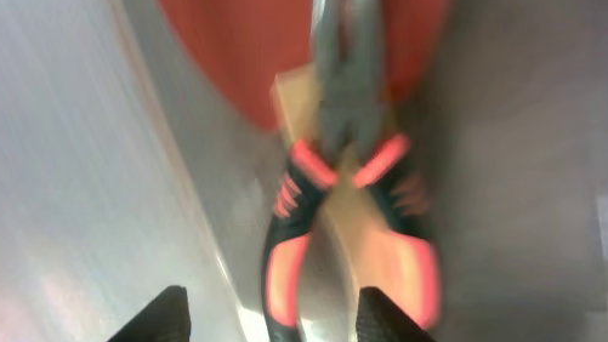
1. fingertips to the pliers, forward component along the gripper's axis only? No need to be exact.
46 mm.
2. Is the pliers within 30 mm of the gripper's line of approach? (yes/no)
No.
